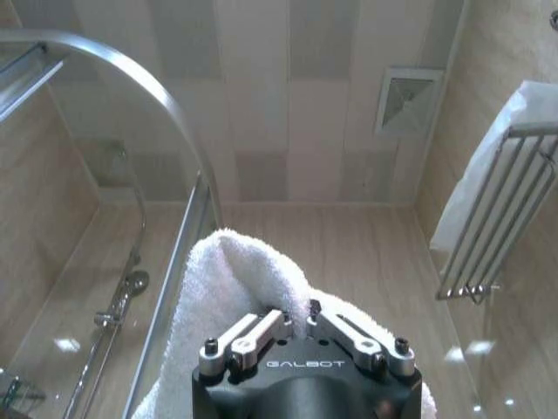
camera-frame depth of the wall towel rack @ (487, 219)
86 cm
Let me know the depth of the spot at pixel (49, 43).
90 cm
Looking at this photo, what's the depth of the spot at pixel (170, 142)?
150 cm
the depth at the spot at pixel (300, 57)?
127 cm
